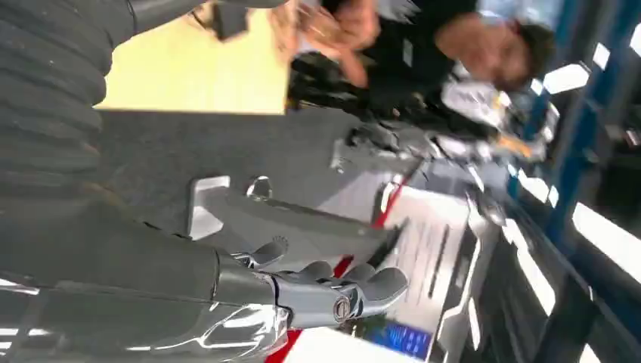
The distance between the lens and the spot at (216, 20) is 505 millimeters.
